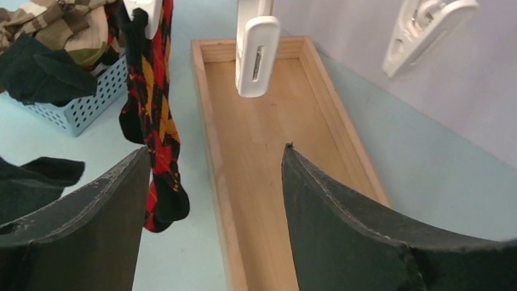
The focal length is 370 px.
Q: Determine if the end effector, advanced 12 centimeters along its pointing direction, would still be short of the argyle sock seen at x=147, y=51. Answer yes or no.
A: no
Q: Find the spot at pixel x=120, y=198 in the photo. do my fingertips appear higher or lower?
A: higher
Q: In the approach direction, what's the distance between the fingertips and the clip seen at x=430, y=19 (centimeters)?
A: 4.8 centimeters
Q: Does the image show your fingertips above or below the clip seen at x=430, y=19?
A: below
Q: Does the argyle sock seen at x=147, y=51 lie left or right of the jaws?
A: left
